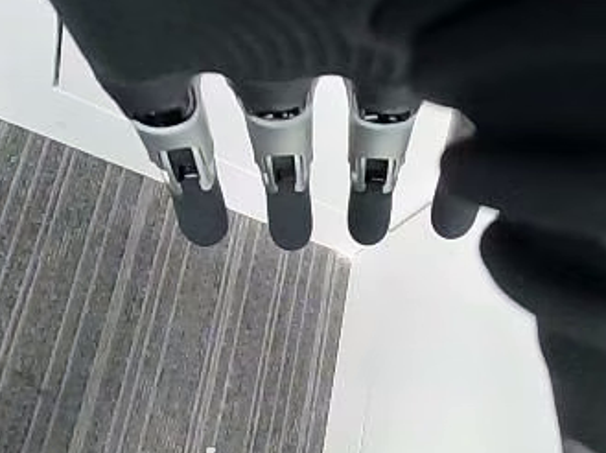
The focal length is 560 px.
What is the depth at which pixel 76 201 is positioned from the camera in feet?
2.13

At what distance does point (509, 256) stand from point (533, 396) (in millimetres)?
344

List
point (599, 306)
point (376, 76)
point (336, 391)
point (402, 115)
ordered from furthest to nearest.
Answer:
point (336, 391), point (402, 115), point (376, 76), point (599, 306)

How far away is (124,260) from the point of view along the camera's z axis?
64.4 cm

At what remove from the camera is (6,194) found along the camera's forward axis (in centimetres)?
62.4

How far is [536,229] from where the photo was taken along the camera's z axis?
0.07m

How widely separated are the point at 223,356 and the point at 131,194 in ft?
0.70

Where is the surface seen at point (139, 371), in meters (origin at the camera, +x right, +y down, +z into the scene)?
(-0.176, 0.156, 0.604)

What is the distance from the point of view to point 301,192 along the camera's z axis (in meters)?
0.17

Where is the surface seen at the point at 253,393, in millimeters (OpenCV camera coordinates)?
(-59, 196, 643)

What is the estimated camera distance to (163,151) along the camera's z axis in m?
0.15

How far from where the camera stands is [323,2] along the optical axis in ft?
0.24

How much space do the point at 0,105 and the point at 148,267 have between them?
0.701 ft

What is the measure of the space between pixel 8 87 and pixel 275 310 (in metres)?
0.35

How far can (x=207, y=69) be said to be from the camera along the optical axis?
0.09 meters

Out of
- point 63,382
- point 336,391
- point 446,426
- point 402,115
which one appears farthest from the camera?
point 336,391

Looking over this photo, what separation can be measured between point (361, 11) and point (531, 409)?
14.33 inches

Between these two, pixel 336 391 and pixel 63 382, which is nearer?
pixel 63 382

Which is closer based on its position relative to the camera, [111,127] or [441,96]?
[441,96]

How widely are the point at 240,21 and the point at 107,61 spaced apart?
0.083 feet

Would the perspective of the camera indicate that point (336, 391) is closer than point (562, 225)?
No

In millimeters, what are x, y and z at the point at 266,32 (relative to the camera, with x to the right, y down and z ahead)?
(-5, -26, 80)

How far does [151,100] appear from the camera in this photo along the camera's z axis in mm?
125
